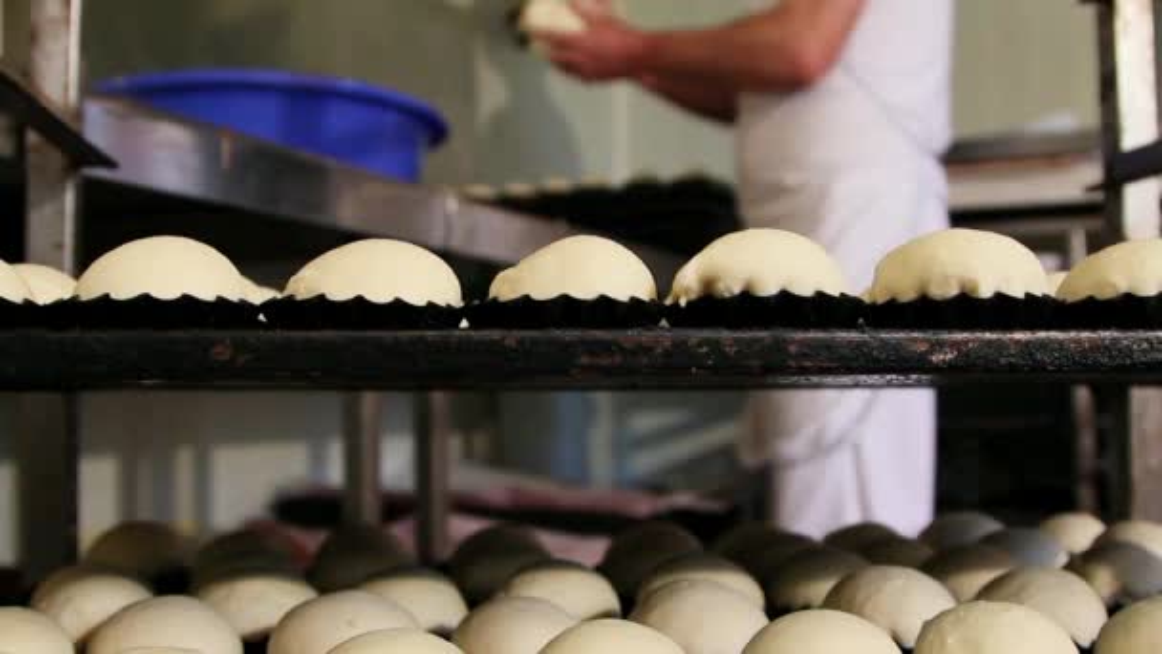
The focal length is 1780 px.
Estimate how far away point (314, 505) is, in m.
2.37
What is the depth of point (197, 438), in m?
2.35
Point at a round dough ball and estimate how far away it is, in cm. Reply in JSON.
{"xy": [757, 268], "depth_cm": 114.0}
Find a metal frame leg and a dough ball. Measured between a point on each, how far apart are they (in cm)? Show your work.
Metal frame leg: at (432, 475), depth ≈ 209.9 cm
Dough ball: at (958, 268), depth ≈ 113.2 cm
Difference in the image plane ≈ 46.5 cm
Depth difference = 209.9 - 113.2 = 96.7 cm
Distance = √(difference in the image plane² + depth difference²) = √(46.5² + 96.7²) = 107.3 cm
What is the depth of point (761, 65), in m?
1.79
